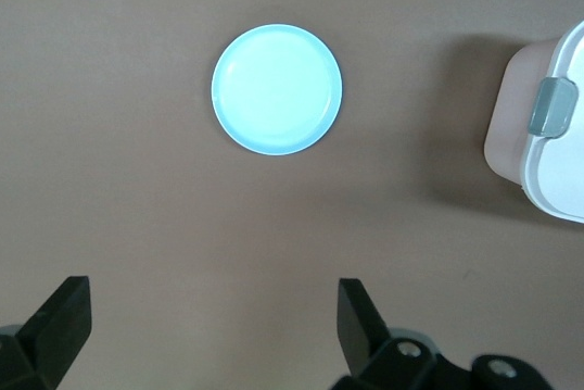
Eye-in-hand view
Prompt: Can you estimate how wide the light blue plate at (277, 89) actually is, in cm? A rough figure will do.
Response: That'd be about 19 cm.

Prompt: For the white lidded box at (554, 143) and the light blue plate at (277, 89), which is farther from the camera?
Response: the light blue plate

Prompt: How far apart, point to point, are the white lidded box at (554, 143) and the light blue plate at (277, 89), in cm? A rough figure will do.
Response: roughly 34 cm

